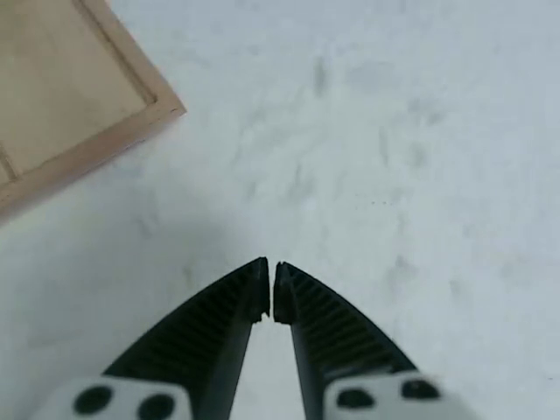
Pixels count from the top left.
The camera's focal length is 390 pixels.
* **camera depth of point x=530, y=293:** 19 centimeters
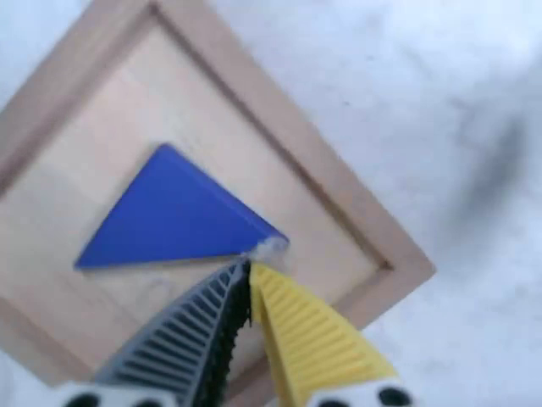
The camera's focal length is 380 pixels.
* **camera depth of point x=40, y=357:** 13 centimeters
